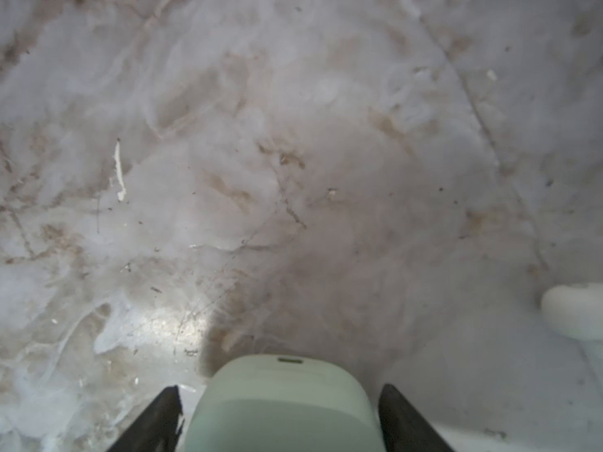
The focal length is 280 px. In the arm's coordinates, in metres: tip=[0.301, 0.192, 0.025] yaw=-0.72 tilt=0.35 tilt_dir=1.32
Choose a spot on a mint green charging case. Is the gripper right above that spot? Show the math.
Mint green charging case: pixel (284, 431)
Spot straight below the gripper: (277, 401)
Gap right in the picture ≈ 0.004 m
Gap up in the picture ≈ 0.003 m
Picture right, in the arm's axes = (cos(yaw), sin(yaw)) = (cos(-0.72), sin(-0.72)) = (0.752, -0.659)
Picture up, in the arm's axes = (-sin(yaw), cos(yaw)) = (0.659, 0.752)
Move = gap right × picture right + gap up × picture up = 0.004 × (0.752, -0.659) + 0.003 × (0.659, 0.752) = (0.005, 0.000) m
Goal = tip + move = (0.301, 0.192) + (0.005, 0.000) = (0.306, 0.192) m
Length of the move = √(0.005² + 0.000²) = 0.005 m
Lined up (within 0.02 m)? 0.005 < 0.02, so yes
